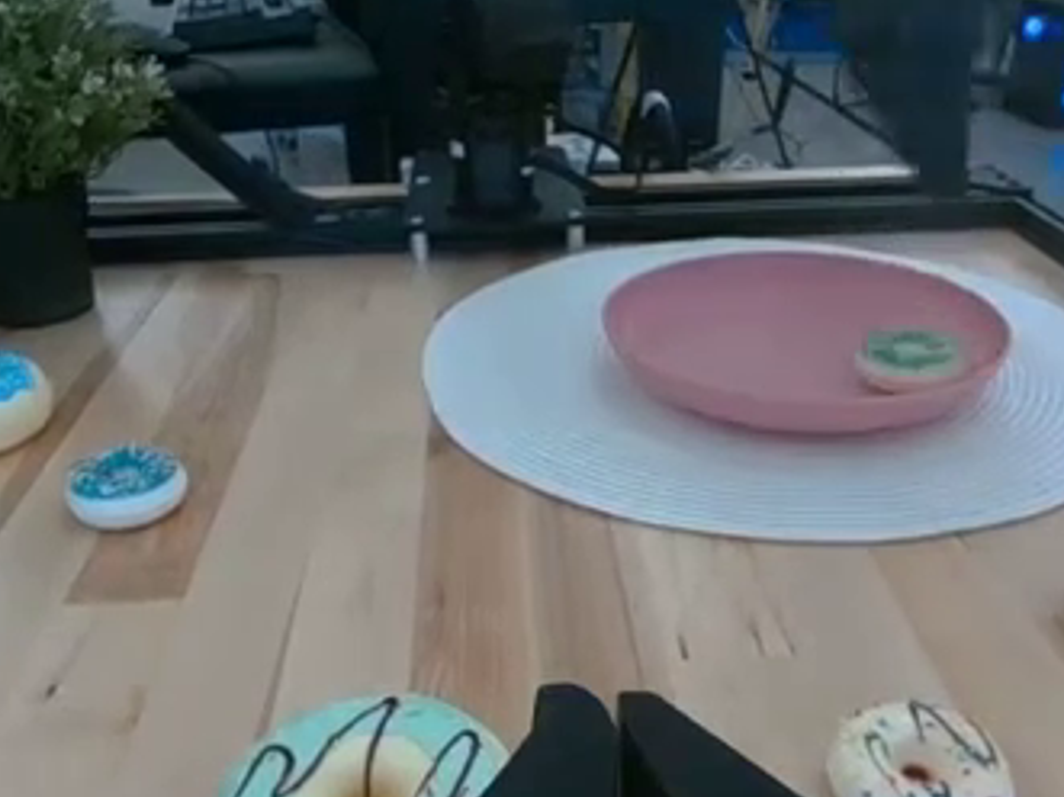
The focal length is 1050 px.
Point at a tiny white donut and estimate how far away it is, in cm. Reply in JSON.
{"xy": [917, 769], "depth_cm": 28.9}
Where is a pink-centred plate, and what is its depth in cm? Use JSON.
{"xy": [740, 329], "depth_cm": 56.0}
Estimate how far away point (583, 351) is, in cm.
56.5
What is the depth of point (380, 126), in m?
1.087
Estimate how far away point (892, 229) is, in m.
0.733
